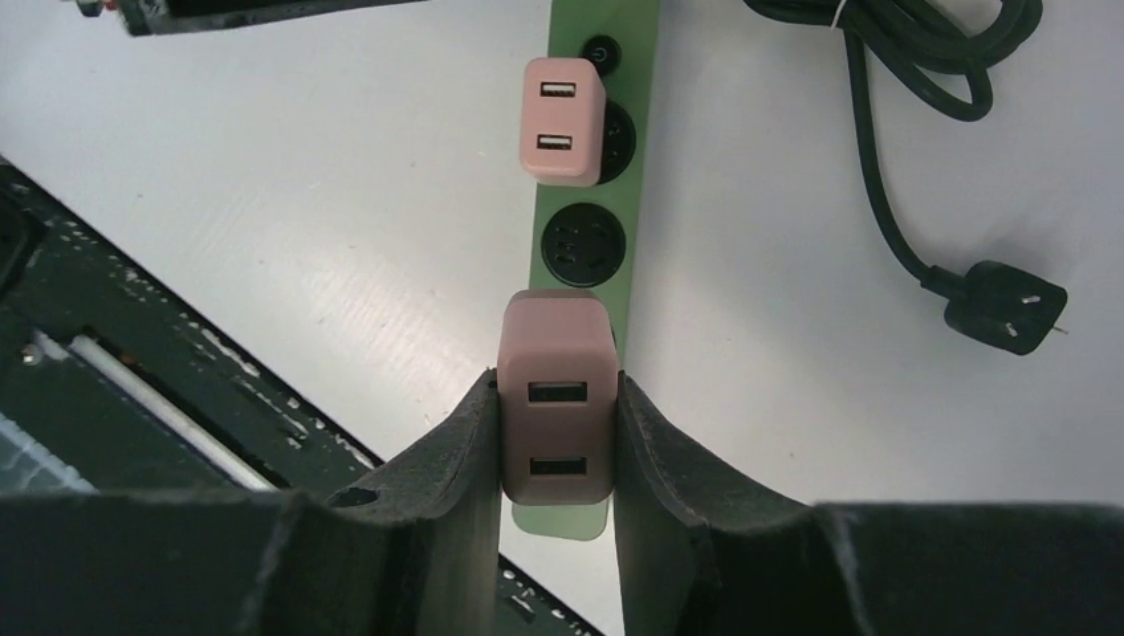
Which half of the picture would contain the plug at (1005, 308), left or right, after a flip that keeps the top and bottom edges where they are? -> left
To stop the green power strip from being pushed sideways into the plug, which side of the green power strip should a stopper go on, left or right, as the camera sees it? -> right
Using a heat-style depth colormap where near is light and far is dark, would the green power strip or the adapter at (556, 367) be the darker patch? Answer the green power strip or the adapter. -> the green power strip
